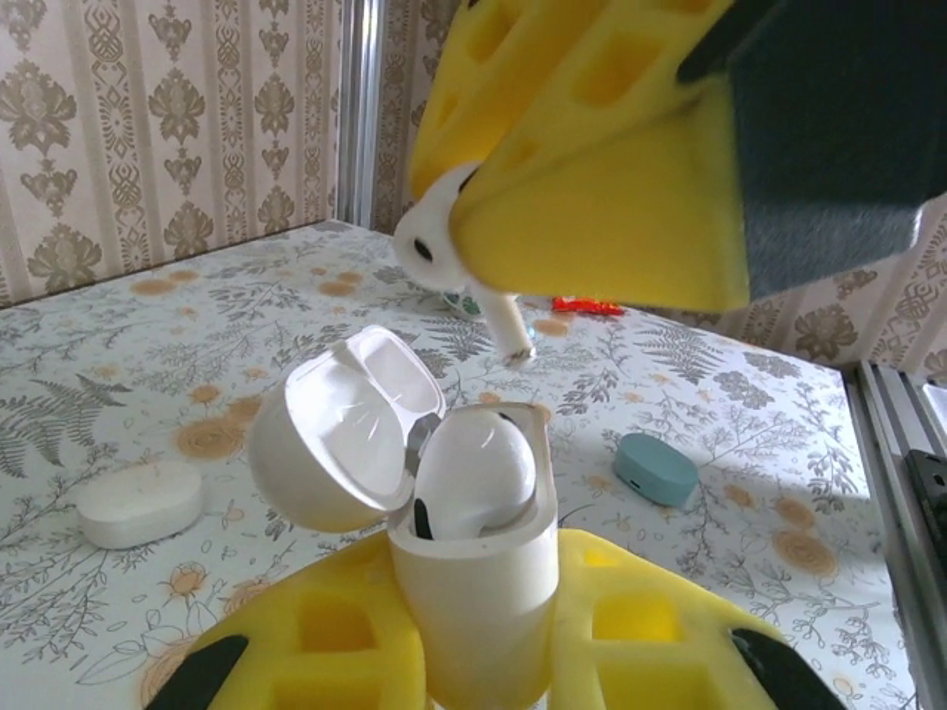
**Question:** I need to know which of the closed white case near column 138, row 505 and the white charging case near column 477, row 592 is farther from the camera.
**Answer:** It would be the closed white case.

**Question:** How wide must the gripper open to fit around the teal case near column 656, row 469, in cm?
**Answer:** Maybe 5.8 centimeters.

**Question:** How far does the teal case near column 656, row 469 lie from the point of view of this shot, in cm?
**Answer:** I'd say 39.5 centimeters.

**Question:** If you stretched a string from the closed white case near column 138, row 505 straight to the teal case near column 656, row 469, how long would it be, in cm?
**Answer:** Approximately 31.4 centimeters.

